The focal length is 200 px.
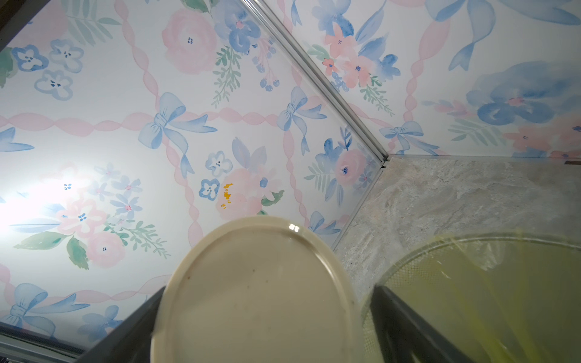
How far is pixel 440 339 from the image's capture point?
0.06 meters

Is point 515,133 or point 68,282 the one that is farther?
point 68,282

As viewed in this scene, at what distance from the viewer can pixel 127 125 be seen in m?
0.49

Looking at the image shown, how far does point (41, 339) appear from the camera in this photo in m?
0.50

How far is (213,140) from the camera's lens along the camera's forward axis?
0.57m

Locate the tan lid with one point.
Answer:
[258, 299]

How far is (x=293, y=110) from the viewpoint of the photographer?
0.66 m

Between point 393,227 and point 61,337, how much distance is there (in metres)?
0.93

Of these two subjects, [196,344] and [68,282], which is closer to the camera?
[196,344]

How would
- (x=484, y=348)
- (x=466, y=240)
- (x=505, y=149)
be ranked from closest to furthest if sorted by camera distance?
(x=466, y=240)
(x=484, y=348)
(x=505, y=149)

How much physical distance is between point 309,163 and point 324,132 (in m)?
0.12

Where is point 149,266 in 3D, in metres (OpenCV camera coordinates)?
(-0.350, 0.216, 0.556)

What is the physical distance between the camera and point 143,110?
497mm

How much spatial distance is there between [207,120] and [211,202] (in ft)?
0.71

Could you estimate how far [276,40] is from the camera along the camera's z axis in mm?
614

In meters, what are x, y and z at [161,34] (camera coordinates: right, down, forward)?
(-0.284, -0.335, 0.497)

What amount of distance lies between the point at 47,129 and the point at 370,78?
775mm

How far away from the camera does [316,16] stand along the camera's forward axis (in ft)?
1.67
